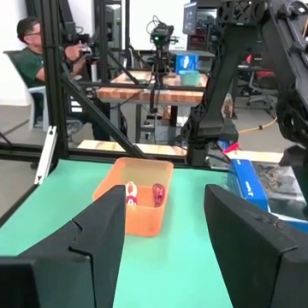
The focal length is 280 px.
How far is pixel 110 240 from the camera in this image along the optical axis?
0.08 m

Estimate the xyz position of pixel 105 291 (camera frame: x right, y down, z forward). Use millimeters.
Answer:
(-13, 37, 74)

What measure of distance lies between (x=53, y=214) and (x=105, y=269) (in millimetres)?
504

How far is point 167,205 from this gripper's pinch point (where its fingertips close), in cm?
47.0

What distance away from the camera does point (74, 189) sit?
0.62 m

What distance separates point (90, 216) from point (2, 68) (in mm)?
4309

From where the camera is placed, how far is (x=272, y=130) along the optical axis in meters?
3.29

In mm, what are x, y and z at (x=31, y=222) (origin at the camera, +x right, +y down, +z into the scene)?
(-228, 128, 509)

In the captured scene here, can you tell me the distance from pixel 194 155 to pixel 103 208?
62.7cm

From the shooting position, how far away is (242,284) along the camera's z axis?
0.08m

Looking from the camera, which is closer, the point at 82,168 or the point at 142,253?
the point at 142,253

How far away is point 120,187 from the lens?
4.02 inches

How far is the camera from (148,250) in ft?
1.49

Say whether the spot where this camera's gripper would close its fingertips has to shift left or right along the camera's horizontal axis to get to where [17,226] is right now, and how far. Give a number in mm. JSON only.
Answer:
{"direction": "left", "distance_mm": 257}

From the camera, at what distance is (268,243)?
64 millimetres

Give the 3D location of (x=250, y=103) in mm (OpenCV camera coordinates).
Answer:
(1342, -700, 3915)

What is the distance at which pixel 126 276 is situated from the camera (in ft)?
1.33

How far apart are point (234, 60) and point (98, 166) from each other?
409mm

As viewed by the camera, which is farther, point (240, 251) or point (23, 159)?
point (23, 159)

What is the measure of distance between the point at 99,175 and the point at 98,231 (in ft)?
2.02

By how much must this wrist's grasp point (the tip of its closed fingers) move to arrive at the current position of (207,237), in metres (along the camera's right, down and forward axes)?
(0.085, 0.127, 0.377)

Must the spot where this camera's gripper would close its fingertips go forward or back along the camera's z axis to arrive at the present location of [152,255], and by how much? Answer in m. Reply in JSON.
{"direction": "forward", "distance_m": 0.336}

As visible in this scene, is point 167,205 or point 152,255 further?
point 167,205

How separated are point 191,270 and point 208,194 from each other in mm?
358

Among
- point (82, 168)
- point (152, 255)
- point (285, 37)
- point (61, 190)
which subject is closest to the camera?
point (285, 37)

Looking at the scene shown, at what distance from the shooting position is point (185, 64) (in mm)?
2024

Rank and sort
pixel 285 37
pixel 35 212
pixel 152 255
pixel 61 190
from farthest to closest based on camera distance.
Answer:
pixel 61 190
pixel 35 212
pixel 152 255
pixel 285 37
